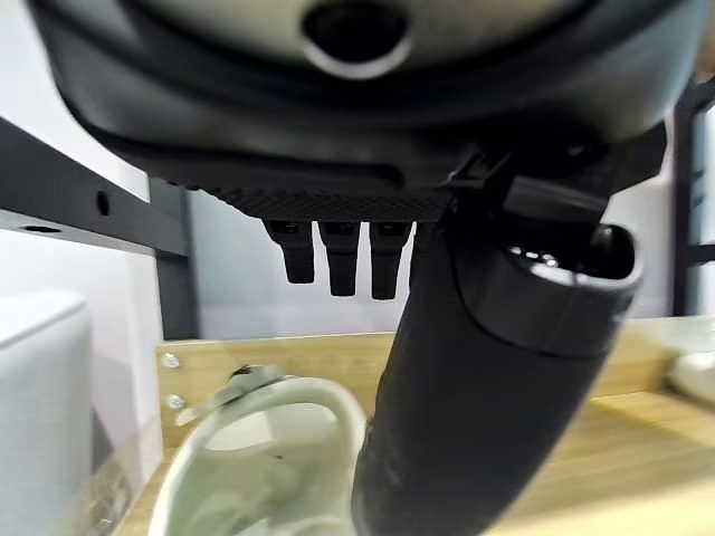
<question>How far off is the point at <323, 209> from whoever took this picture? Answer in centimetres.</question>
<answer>8.1</answer>
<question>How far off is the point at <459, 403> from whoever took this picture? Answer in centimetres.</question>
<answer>6.2</answer>
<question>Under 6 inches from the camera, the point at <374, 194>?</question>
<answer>yes</answer>
